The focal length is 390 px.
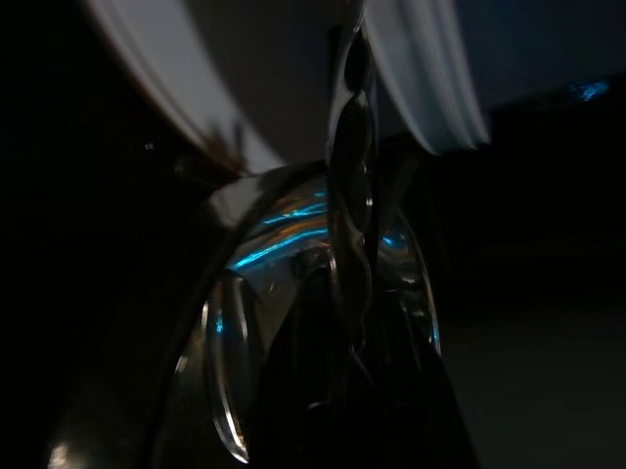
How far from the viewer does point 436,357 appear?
0.244ft

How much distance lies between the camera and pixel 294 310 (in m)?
0.079

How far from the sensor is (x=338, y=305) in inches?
3.08

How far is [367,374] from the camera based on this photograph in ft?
0.235
